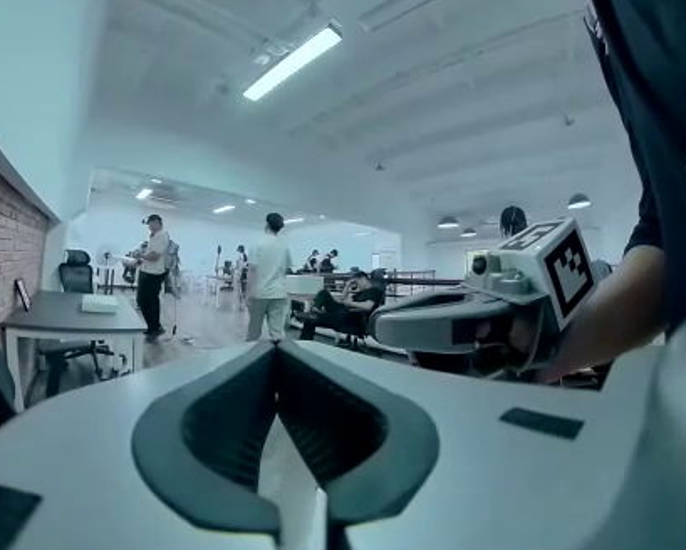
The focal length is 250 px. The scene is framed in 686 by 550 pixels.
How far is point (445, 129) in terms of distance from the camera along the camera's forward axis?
3845 mm

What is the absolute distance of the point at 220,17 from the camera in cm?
98.6

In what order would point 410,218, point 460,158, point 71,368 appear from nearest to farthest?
1. point 71,368
2. point 460,158
3. point 410,218

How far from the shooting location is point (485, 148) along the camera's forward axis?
14.525ft

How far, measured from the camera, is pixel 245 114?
2.921m

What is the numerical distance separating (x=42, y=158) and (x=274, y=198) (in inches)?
121.46

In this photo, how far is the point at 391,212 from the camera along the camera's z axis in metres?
5.617

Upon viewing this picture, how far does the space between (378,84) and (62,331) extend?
378.3 cm

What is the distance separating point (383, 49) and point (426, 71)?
2.010 ft

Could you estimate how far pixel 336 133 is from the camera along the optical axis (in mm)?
3792

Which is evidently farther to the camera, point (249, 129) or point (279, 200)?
point (279, 200)

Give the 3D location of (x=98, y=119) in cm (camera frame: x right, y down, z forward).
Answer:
(-254.2, -157.9, 154.1)

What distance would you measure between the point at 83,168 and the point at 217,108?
6.194 feet

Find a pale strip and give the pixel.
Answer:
[297,498]

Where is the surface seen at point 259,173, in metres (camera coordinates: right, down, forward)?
(-1.167, -1.447, 3.290)

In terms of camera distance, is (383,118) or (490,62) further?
(383,118)

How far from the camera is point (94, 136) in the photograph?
5.152 ft

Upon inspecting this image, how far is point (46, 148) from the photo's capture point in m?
0.595
